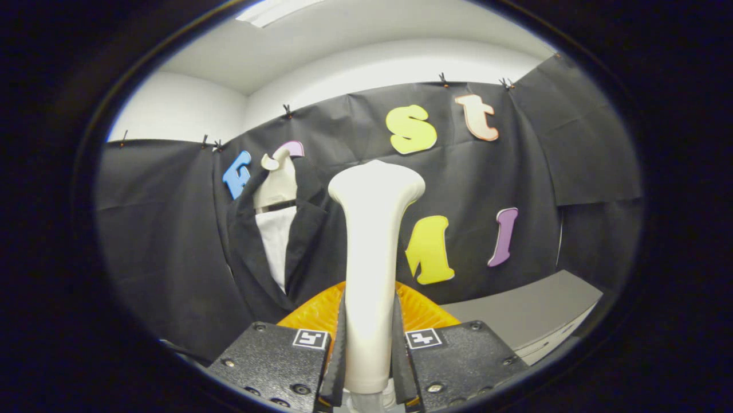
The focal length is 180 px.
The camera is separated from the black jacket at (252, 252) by 32.0 centimeters.
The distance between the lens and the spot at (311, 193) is 30.7 centimeters.
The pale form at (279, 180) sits 35.8 centimeters from the camera.
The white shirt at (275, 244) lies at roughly 33.1 centimeters from the camera.
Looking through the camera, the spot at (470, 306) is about 41.5 centimeters away.
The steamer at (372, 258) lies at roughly 11.7 centimeters from the camera.
